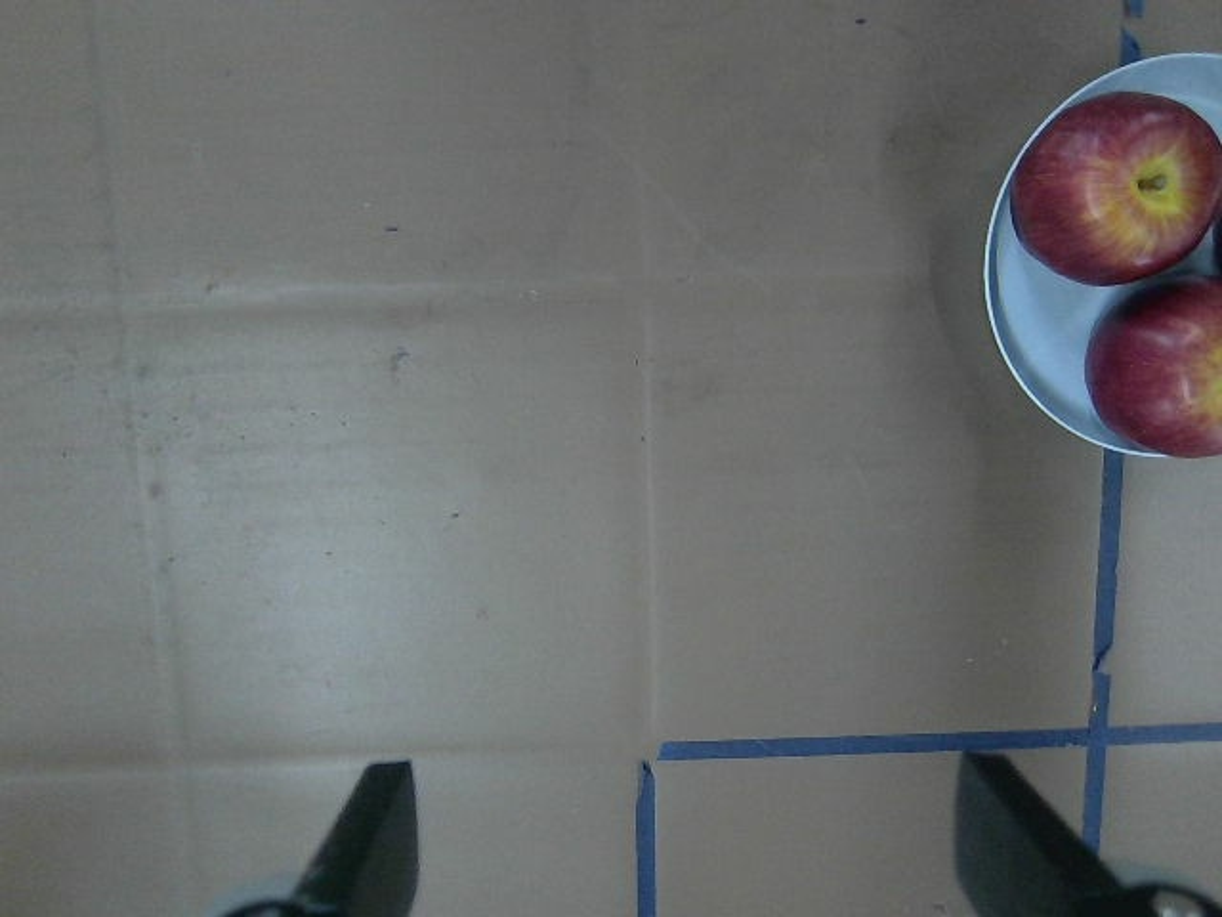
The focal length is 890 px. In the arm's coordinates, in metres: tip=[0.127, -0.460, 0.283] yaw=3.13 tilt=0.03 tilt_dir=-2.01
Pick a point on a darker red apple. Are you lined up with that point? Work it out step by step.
Darker red apple: at (1117, 182)
Going straight down, the gripper lands at: (638, 533)
Gap right in the picture ≈ 0.190 m
Gap up in the picture ≈ 0.149 m
Picture right, in the arm's axes = (cos(yaw), sin(yaw)) = (cos(3.13), sin(3.13)) = (-1.000, 0.012)
Picture up, in the arm's axes = (-sin(yaw), cos(yaw)) = (-0.012, -1.000)
Move = gap right * picture right + gap up * picture up = 0.190 * (-1.000, 0.012) + 0.149 * (-0.012, -1.000) = (-0.192, -0.147) m
Target = tip + move = (0.127, -0.460) + (-0.192, -0.147) = (-0.065, -0.607) m
Length of the move = sqrt((-0.192)^2 + (-0.147)^2) = 0.242 m
Lined up (within 0.02 m)? 0.242 >= 0.02, so no
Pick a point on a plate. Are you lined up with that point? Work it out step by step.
Plate: at (1045, 314)
Going straight down, the gripper lands at: (638, 533)
Gap right in the picture ≈ 0.194 m
Gap up in the picture ≈ 0.102 m
Picture right, in the arm's axes = (cos(yaw), sin(yaw)) = (cos(3.13), sin(3.13)) = (-1.000, 0.012)
Picture up, in the arm's axes = (-sin(yaw), cos(yaw)) = (-0.012, -1.000)
Move = gap right * picture right + gap up * picture up = 0.194 * (-1.000, 0.012) + 0.102 * (-0.012, -1.000) = (-0.195, -0.100) m
Target = tip + move = (0.127, -0.460) + (-0.195, -0.100) = (-0.068, -0.560) m
Length of the move = sqrt((-0.195)^2 + (-0.100)^2) = 0.219 m
Lined up (within 0.02 m)? 0.219 >= 0.02, so no
